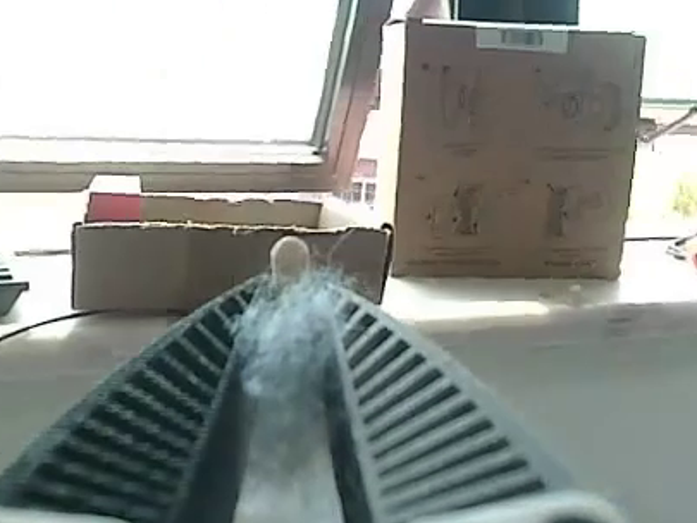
In this image, the depth of the brown cardboard box near (508, 119) is roughly 56 cm.
To fit around the brown cardboard box near (508, 119), the fingers should spread 19 cm.
